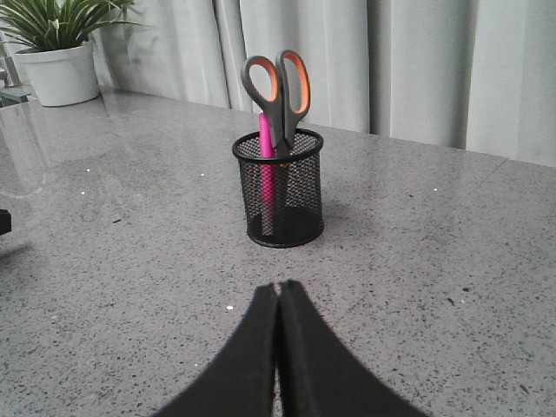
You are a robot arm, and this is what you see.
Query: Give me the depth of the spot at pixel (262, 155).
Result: 0.431 m
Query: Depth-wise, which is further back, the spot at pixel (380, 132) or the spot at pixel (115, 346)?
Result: the spot at pixel (380, 132)
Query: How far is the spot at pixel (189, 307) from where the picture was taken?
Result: 0.353 m
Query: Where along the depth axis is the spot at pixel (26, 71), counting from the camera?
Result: 1.046 m
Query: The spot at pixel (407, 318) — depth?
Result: 0.322 m
